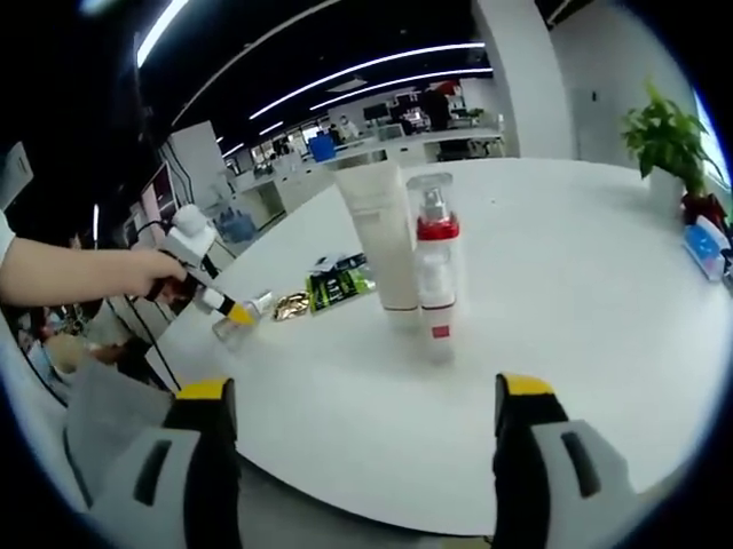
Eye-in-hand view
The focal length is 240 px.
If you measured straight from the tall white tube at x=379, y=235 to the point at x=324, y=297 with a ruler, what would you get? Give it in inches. It's about 7.4 in.
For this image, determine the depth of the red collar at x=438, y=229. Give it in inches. 7.4 in or so.
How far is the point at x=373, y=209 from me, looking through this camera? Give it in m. Estimated at 0.202 m.
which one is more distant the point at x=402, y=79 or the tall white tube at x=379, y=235 The point at x=402, y=79 lies farther out.
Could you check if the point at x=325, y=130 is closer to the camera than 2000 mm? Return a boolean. false
